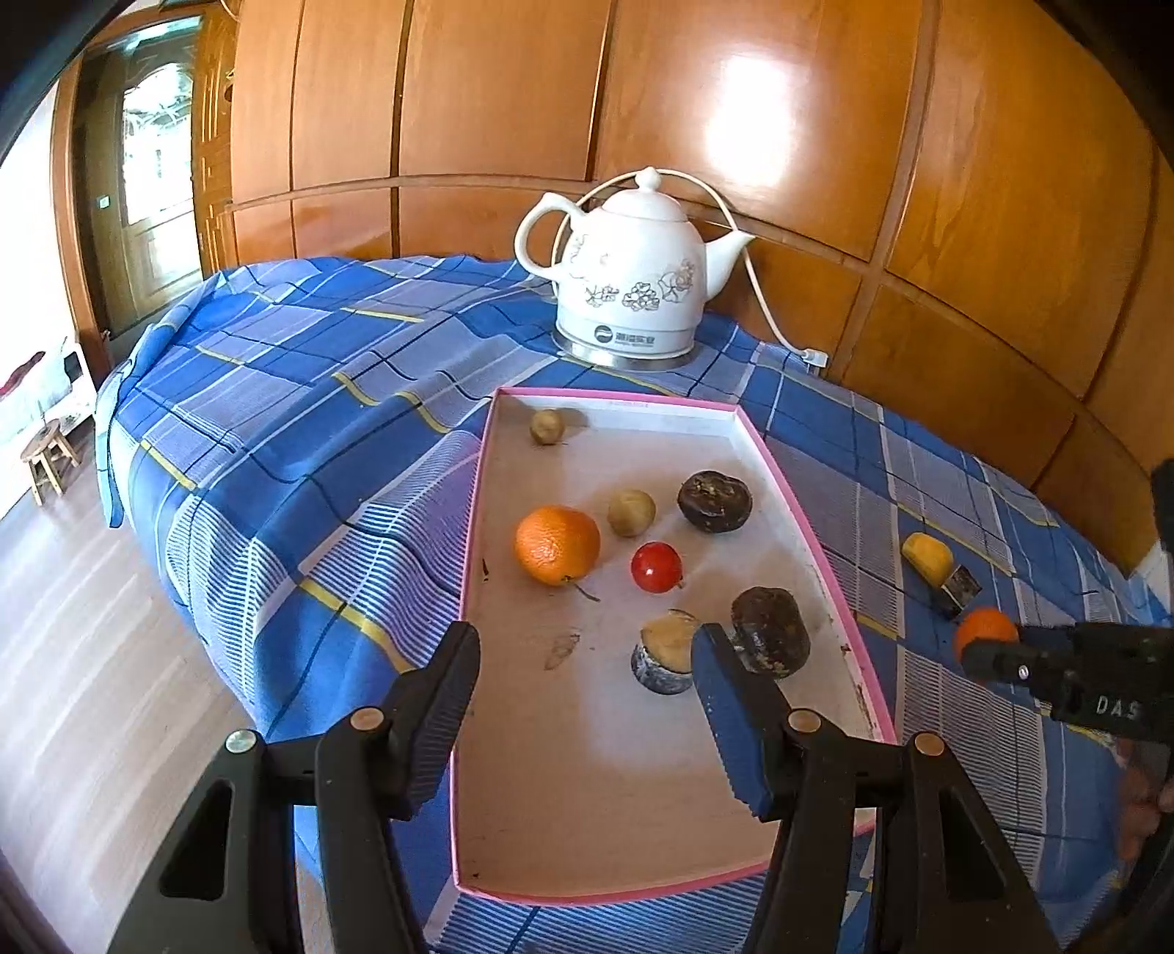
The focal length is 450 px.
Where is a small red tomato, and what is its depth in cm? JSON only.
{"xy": [654, 564], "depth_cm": 22.0}
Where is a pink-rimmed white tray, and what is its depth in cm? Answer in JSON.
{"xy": [588, 783], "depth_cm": 16.0}
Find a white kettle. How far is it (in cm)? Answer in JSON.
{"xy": [637, 276], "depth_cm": 36.0}
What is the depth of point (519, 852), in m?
0.136
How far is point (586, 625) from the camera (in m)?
0.215
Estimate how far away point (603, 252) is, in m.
0.359
